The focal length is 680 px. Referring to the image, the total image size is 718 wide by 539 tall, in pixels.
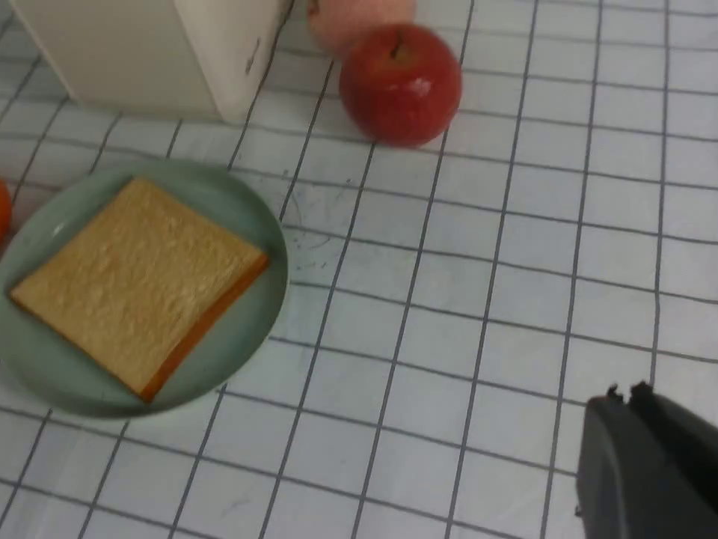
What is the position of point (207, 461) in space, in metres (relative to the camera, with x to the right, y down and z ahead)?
(-0.087, 0.110, 0.388)

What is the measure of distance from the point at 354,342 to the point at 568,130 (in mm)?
207

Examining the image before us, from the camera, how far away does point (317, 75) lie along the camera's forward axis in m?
0.504

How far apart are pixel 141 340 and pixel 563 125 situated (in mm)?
307

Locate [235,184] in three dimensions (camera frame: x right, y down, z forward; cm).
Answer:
(-8.1, -5.6, 44.7)

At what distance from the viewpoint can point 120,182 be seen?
0.458m

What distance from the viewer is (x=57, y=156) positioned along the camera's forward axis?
0.496 meters

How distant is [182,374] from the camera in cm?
40.5

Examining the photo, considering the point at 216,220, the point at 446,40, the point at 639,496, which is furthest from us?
the point at 446,40

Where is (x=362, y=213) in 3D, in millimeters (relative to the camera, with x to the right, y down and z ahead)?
(2, -37, 451)

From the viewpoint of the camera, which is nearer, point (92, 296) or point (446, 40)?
point (92, 296)

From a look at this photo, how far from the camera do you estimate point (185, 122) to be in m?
0.493

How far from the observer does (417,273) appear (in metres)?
0.427

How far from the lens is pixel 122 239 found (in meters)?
0.410

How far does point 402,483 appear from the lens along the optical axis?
372 millimetres

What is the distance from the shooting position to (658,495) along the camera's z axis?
8.5 centimetres

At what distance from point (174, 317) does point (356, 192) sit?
150 mm

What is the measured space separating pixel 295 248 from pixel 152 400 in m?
0.129

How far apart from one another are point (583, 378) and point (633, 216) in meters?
0.113

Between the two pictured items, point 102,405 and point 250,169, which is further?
point 250,169

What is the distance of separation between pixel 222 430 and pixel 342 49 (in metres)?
0.254

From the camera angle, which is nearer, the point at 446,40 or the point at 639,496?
the point at 639,496

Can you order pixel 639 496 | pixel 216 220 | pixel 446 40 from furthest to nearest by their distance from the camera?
pixel 446 40, pixel 216 220, pixel 639 496
